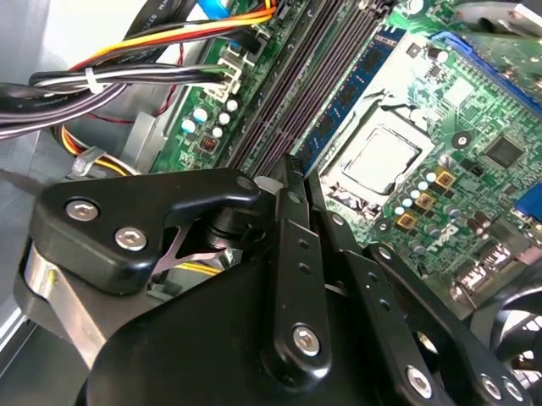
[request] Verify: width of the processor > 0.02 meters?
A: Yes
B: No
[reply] A
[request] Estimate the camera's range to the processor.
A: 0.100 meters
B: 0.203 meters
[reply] B
